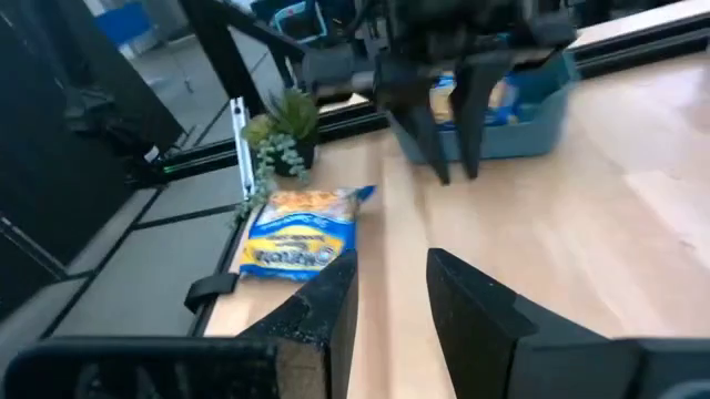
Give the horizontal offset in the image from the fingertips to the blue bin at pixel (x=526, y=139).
right by 168 mm
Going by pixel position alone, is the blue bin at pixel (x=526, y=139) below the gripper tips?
no
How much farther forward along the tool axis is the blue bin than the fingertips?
282 mm
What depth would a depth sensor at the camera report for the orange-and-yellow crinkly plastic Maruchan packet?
371 mm
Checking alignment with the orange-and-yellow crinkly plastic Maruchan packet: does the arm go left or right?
left
